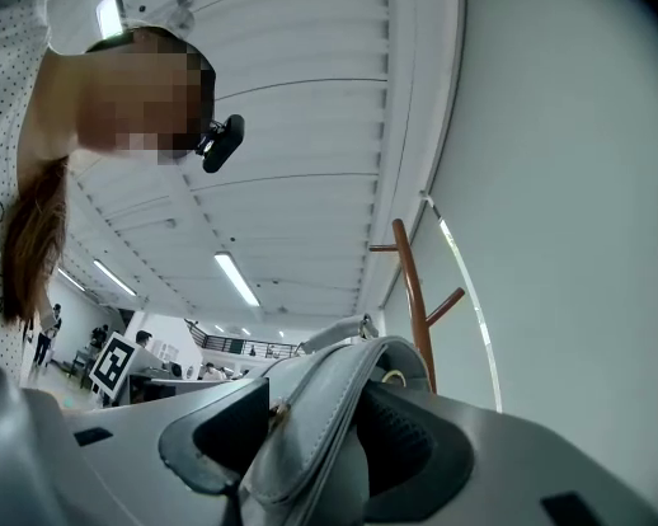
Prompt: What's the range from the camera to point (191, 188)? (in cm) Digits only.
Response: 164.2

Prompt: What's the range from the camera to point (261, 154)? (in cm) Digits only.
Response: 145.8

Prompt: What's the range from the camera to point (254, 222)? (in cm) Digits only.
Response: 199.8

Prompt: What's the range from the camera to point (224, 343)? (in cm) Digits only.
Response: 534.3

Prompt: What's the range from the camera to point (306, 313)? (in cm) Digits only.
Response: 357.0

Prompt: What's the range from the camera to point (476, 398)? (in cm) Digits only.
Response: 59.9

